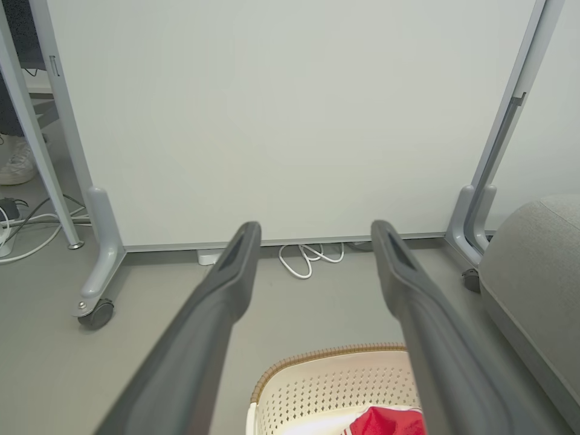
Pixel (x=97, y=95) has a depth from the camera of 60.0 cm.
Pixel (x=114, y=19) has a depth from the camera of 53.5 cm.
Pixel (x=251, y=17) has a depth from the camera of 54.5 cm.
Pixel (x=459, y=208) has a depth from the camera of 82.6 cm.
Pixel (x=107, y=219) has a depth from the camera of 74.1 cm.
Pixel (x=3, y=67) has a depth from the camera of 66.8 cm.
